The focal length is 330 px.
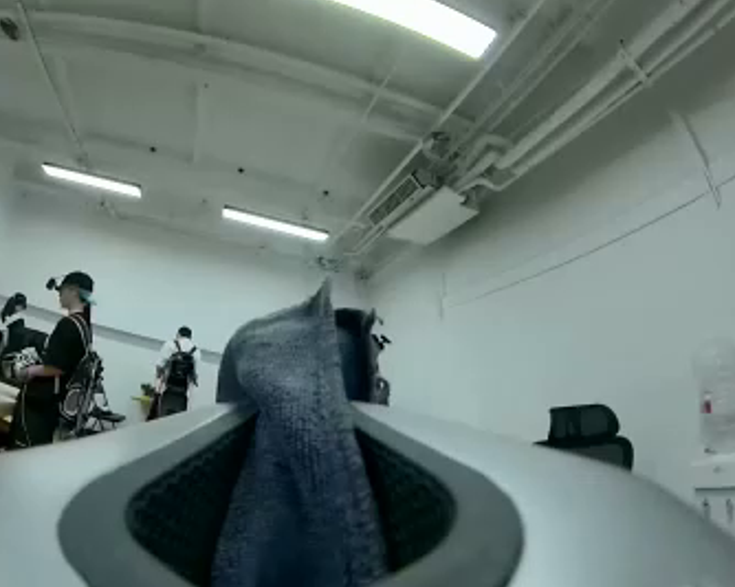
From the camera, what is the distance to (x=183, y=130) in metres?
2.782

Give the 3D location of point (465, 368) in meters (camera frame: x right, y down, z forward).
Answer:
(0.945, 0.723, 3.268)

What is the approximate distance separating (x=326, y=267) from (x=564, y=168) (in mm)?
3545

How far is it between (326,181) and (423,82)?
1.582 meters

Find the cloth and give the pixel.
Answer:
[293,493]

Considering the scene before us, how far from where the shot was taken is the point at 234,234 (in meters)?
4.385

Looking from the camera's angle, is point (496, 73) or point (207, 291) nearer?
point (496, 73)

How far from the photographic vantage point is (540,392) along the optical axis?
2474 mm

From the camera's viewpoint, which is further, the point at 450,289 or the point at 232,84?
the point at 450,289

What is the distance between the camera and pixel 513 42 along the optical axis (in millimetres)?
2060

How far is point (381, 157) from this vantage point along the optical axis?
326.4cm

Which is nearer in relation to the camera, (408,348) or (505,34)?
(505,34)

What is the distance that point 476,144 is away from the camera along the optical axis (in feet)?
8.281

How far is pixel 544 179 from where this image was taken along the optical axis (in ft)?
8.731

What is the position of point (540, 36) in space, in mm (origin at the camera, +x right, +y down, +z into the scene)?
(1392, -1812, 1977)

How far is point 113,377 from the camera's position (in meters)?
3.474

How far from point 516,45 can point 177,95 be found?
2937 millimetres

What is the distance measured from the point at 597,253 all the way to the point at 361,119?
207.5 centimetres
